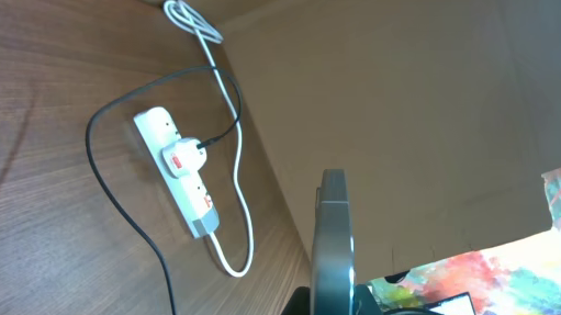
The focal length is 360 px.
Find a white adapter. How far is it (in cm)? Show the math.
Location: (175, 152)
Endpoints: (155, 108), (216, 227)
Size in the image = √((216 - 155)² + (227 - 108)²) = 134 px
Real size ≈ 20.0 cm
Depth = focal length · real size / size in the image = 360 · 20.0 / 134 = 53.7 cm
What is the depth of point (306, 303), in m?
0.081
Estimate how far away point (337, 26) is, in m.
0.821
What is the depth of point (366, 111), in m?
0.870
